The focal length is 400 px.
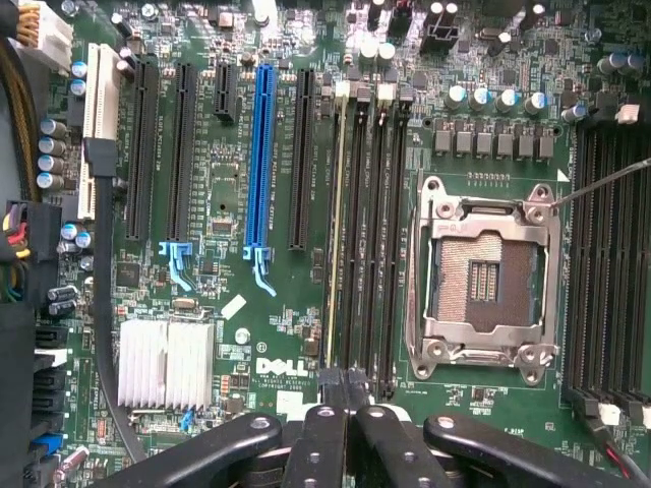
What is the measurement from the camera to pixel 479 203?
20.1cm

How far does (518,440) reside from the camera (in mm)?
93

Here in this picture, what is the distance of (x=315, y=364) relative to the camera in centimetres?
20.5

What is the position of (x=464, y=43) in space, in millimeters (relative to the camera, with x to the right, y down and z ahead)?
(72, -106, 204)

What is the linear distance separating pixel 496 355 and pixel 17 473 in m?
0.228

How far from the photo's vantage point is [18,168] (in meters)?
0.201

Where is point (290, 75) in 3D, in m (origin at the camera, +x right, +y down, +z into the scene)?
(-0.018, -0.090, 0.206)

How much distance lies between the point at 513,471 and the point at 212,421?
0.160m

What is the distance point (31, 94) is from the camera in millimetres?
193

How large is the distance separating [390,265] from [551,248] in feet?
0.273

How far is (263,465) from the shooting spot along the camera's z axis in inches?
3.69

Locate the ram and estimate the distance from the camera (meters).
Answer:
(332, 235), 0.201 meters

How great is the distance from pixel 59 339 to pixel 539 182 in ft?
0.847

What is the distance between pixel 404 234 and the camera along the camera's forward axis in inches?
8.03

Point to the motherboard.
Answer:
[235,304]

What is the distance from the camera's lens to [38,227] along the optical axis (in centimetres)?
19.0
